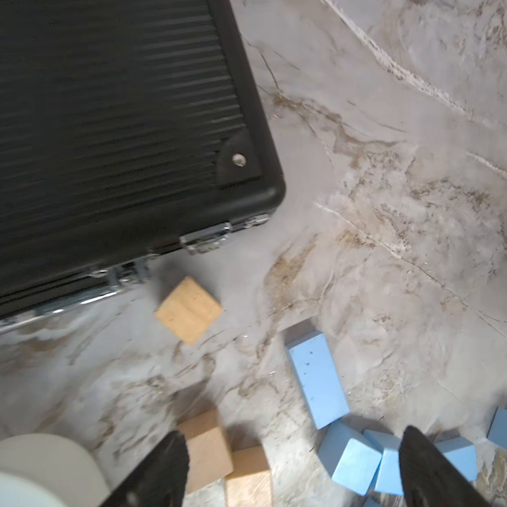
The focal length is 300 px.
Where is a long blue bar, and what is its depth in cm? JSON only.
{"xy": [318, 380], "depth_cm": 21.7}
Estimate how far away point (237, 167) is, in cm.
15.5
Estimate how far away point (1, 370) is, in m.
0.18
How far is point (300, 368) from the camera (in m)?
0.21
